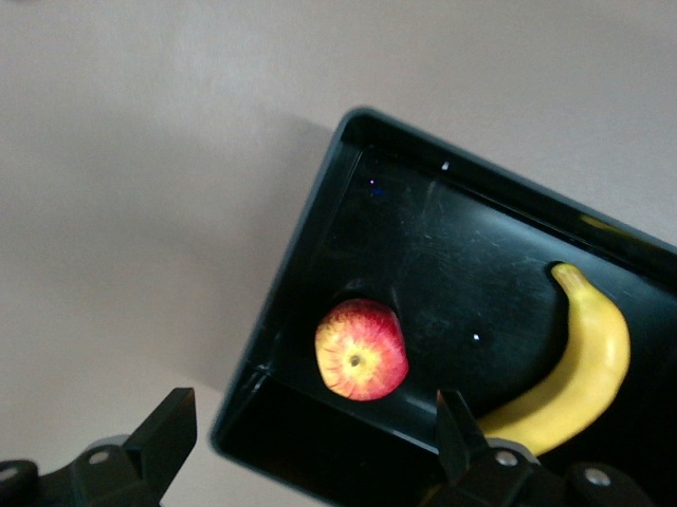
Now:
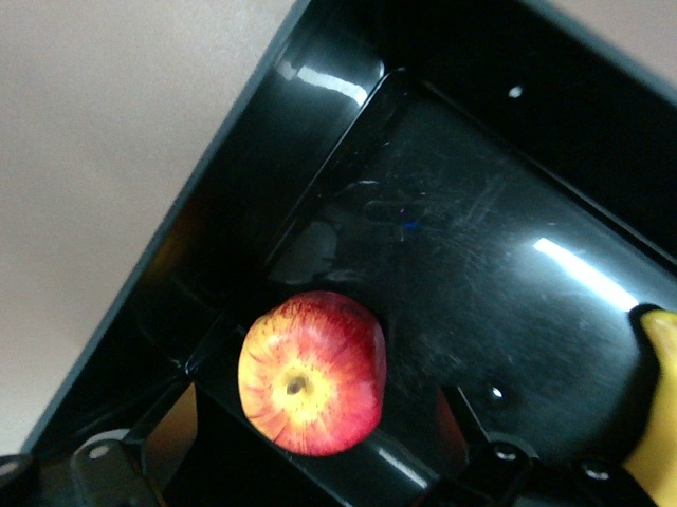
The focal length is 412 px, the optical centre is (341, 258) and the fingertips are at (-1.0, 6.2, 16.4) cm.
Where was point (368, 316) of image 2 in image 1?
[385, 308]
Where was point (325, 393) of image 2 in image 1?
[373, 360]
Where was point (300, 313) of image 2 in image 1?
[348, 317]
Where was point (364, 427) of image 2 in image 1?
[401, 374]
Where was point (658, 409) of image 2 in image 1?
[570, 323]
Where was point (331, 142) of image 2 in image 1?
[336, 203]
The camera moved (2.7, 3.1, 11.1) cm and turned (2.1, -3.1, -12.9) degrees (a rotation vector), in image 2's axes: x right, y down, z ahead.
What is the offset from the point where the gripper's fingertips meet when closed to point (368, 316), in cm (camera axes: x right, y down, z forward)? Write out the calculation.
In image 1: (385, 308)
Lens distortion: small
Without the rotation = (385, 308) rotated by (-2.1, 3.1, 12.9) degrees = (394, 335)
Parallax in x = 394 - 368 = 26 px
Pixels from centre = 394 - 341 = 53 px
Depth = (focal length × move right - pixels from centre × move ahead) / parallax = (412 × 2.7 - 53 × 11.1) / 26 = (1112.4 - 588.3) / 26 = 524.1 / 26 = 20.2 cm
Right of the camera = (x - centre x) × depth / focal length = (368 - 341) × 20.2 / 412 = 1.3 cm
Down from the camera = (y - centre y) × depth / focal length = (316 - 258) × 20.2 / 412 = 2.8 cm
From the fingertips = (right, down, depth) - fingertips = (1.3, 2.8, 20.2) - (-1.0, 6.2, 16.4) = (2.3, -3.4, 3.8) cm
Between the fingers? no
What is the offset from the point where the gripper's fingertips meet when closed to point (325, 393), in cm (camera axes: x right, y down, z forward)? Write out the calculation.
In image 1: (373, 360)
Lens distortion: small
Without the rotation = (373, 360) rotated by (-2.1, 3.1, 12.9) degrees = (370, 384)
Parallax in x = 370 - 325 = 45 px
Pixels from centre = 370 - 341 = 29 px
Depth = (focal length × move right - pixels from centre × move ahead) / parallax = (412 × 2.7 - 29 × 11.1) / 45 = (1112.4 - 321.9) / 45 = 790.5 / 45 = 17.6 cm
Right of the camera = (x - centre x) × depth / focal length = (325 - 341) × 17.6 / 412 = -0.7 cm
Down from the camera = (y - centre y) × depth / focal length = (393 - 258) × 17.6 / 412 = 5.8 cm
From the fingertips = (right, down, depth) - fingertips = (-0.7, 5.8, 17.6) - (-1.0, 6.2, 16.4) = (0.3, -0.4, 1.2) cm
Between the fingers? maybe
